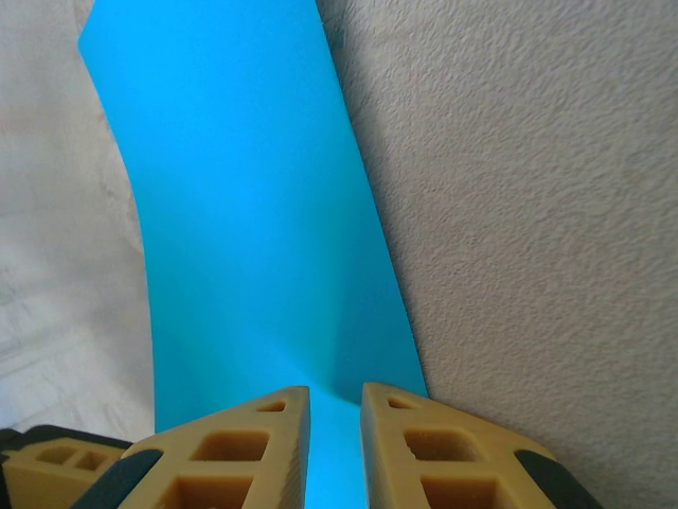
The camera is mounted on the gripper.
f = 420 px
the spot at pixel column 515, row 352-to-spot at pixel column 348, row 409 depth gap: 29 mm
the spot at pixel column 296, row 486-to-spot at pixel column 281, row 335 depth gap: 35 mm
true distance the spot at pixel column 348, row 409 to the spot at pixel column 296, row 486: 28 mm
